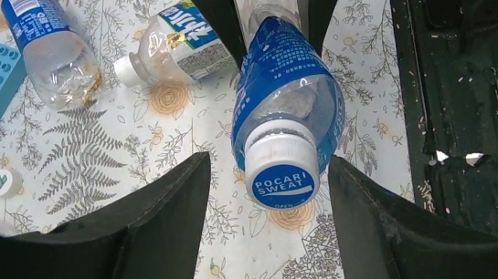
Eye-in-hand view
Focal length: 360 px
1. The white bottle cap at pixel x=282, y=175 width in centimeters? Leave out the unit.
2.8
2. At what distance from the camera does the white bottle cap at pixel x=282, y=175 appear in centimeters? Leave out the unit.
13.5
